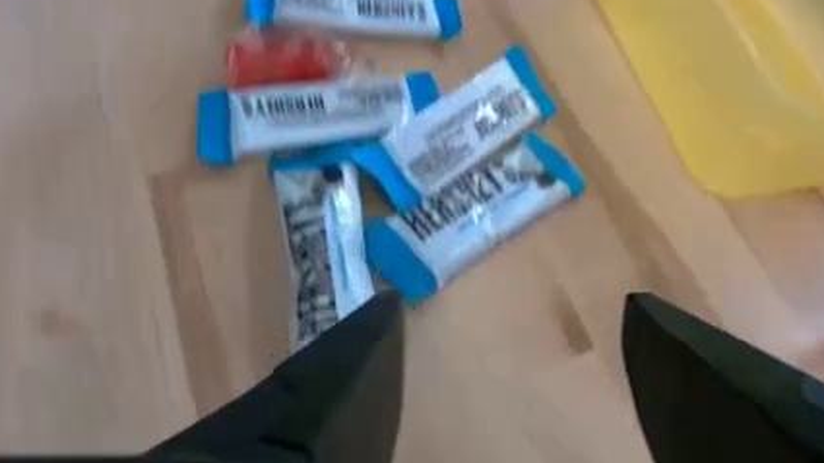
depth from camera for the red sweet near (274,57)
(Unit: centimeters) 24.3 cm
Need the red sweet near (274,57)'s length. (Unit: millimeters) 46 mm
